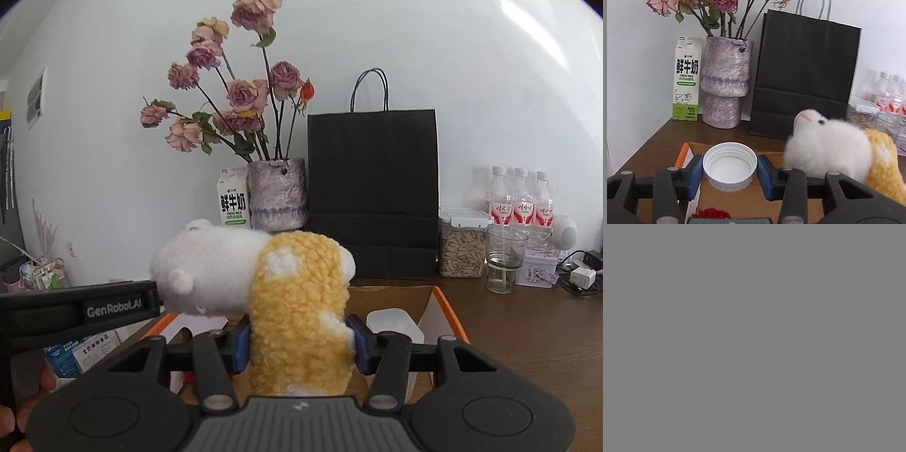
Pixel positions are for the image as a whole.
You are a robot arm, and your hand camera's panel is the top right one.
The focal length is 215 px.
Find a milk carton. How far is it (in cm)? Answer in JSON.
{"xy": [687, 79], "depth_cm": 57.2}
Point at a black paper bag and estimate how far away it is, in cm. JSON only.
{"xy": [804, 79], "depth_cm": 51.7}
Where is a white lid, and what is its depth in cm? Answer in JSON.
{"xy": [730, 166], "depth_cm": 14.0}
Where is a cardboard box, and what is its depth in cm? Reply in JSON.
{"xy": [733, 201], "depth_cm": 31.6}
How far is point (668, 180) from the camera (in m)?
0.090
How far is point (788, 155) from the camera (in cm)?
12.3
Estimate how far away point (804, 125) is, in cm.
13.5
